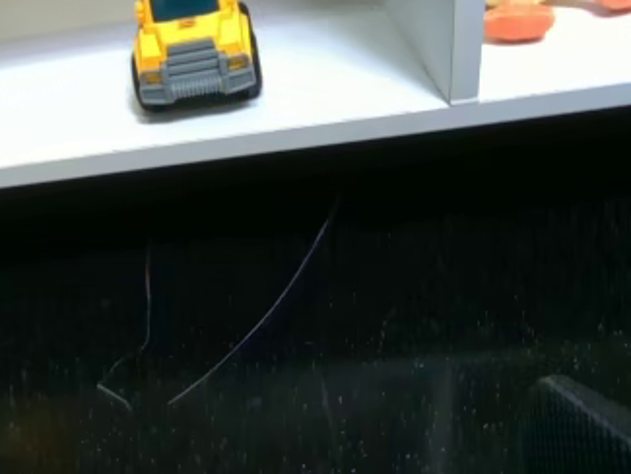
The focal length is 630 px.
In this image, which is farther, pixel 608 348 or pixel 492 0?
pixel 492 0

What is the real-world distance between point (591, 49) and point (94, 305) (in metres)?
0.282

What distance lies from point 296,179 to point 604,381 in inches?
8.39

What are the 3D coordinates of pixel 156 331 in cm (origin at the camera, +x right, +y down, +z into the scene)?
(-8.3, 4.9, 32.0)

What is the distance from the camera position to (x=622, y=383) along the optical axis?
28.6 centimetres

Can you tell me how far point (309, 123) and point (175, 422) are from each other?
0.484 ft

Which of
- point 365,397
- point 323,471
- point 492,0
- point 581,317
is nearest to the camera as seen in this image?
point 323,471

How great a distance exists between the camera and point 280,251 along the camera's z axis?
367mm

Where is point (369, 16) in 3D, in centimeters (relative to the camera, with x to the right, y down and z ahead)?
(3.2, -13.6, 39.5)

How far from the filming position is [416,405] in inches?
11.01

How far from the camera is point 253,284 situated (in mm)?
346

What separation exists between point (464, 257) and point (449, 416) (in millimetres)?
104

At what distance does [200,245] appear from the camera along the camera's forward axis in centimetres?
37.7

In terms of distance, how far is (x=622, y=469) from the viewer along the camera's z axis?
0.275ft

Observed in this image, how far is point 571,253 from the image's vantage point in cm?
35.2

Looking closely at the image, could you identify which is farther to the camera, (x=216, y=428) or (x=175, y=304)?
(x=175, y=304)

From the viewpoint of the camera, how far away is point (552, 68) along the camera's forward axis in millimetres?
312

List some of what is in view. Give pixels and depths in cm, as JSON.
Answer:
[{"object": "yellow truck", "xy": [195, 26], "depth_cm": 29.6}]
